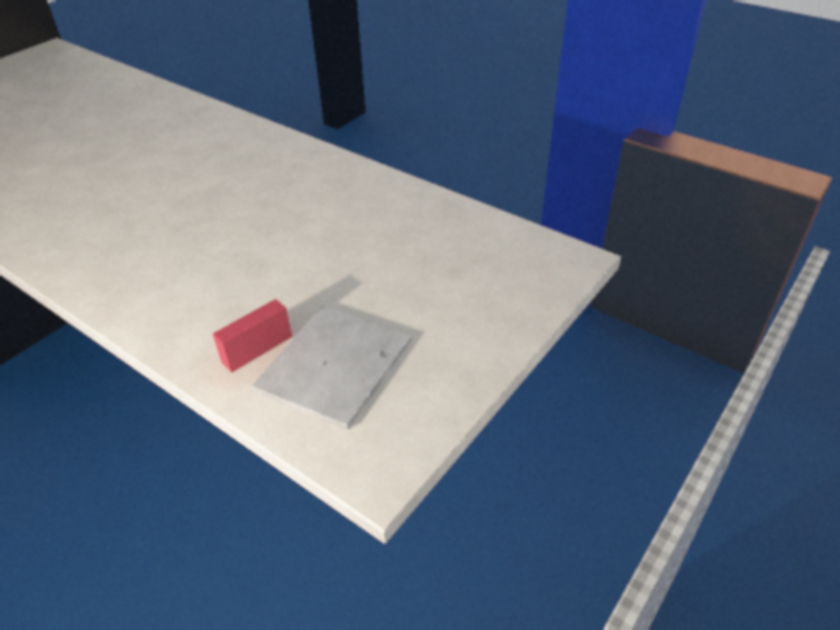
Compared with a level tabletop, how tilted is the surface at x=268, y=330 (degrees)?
90 degrees
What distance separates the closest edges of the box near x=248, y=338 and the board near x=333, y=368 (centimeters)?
1.0 cm
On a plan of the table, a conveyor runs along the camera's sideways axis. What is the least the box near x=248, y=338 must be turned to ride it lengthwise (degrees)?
43 degrees
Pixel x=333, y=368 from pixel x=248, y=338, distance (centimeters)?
13.4 cm
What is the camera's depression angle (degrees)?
43 degrees
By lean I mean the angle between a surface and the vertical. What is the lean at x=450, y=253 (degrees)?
90 degrees
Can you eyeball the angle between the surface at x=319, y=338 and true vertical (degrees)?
90 degrees
